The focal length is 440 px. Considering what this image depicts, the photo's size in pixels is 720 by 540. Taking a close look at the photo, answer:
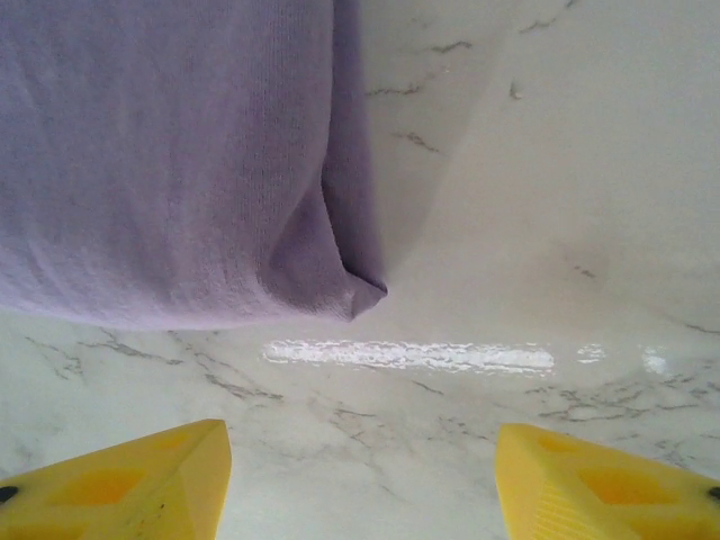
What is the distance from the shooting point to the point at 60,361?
0.177 meters

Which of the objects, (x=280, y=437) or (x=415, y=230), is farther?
(x=280, y=437)

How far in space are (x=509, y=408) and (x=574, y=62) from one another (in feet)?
0.294

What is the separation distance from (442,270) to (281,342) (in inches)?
2.25

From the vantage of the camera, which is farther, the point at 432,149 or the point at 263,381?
the point at 263,381

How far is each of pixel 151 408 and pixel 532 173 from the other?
15.8 centimetres

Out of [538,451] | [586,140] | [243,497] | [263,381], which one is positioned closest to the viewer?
[538,451]

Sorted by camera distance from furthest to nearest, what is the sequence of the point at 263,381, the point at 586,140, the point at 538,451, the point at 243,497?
the point at 243,497
the point at 263,381
the point at 586,140
the point at 538,451

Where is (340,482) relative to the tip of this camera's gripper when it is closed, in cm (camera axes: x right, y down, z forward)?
(-0.7, 3.7, 6.2)

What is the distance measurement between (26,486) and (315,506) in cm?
11.7

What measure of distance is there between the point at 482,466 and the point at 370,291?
6.8cm

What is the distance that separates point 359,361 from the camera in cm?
13.5

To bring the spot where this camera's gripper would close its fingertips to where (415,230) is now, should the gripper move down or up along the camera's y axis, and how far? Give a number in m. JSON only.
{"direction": "up", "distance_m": 0.047}

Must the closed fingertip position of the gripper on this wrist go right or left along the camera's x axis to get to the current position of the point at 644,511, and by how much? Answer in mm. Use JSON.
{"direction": "right", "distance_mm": 38}

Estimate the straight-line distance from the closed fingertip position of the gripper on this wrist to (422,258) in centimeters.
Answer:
5.0

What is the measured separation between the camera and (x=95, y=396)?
17.8 cm

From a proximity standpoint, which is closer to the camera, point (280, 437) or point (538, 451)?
point (538, 451)

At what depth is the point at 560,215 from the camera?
10.4 cm

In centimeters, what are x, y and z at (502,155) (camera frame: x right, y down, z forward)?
(3.3, -2.8, 10.3)

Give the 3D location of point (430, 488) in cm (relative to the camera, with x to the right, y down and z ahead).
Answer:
(2.3, 7.1, 14.4)

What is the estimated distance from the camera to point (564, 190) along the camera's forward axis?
0.102m

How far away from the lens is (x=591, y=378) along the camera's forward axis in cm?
11.6

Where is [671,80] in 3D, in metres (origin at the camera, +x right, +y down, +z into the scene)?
(0.063, -0.039, 0.089)

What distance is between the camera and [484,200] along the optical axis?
0.353ft

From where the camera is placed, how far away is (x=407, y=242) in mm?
117

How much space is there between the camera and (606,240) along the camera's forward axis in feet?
0.337

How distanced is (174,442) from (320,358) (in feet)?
0.206
